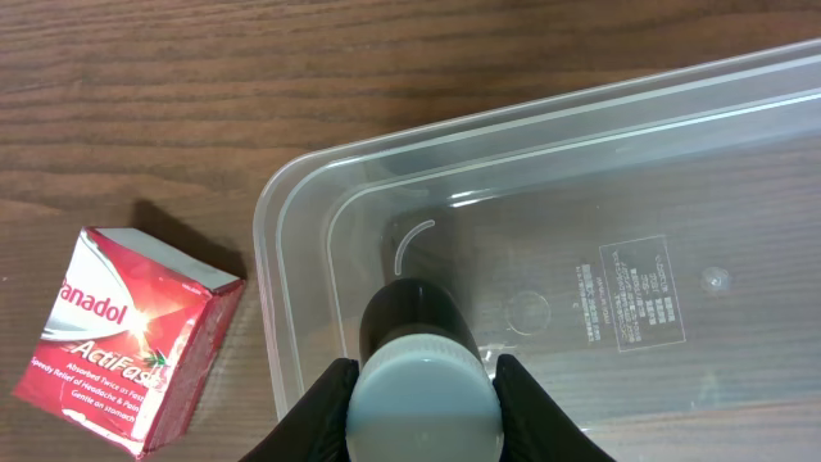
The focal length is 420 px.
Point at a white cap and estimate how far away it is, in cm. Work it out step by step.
Pixel: (423, 408)
Endpoints: (352, 397), (497, 397)
Apparent size = 497 - 352 = 145 px
Real size: about 2.7 cm
Distance = focal length * real size / apparent size = 420 * 2.7 / 145 = 7.8 cm
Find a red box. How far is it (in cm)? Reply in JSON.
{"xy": [144, 308], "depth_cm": 18.0}
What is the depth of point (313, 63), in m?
0.21
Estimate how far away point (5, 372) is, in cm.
22.4
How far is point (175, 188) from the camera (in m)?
0.22
